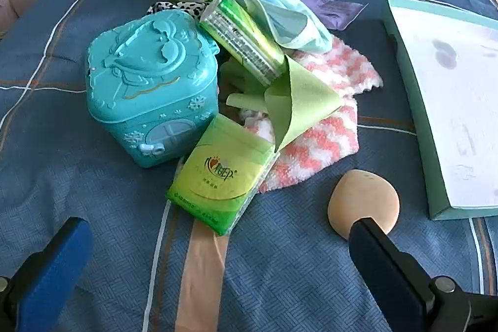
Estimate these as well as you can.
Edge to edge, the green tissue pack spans 4.7 centimetres.
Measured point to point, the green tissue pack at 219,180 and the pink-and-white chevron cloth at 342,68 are 15.3 centimetres apart.
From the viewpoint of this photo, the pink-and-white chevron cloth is 24.7 centimetres away.
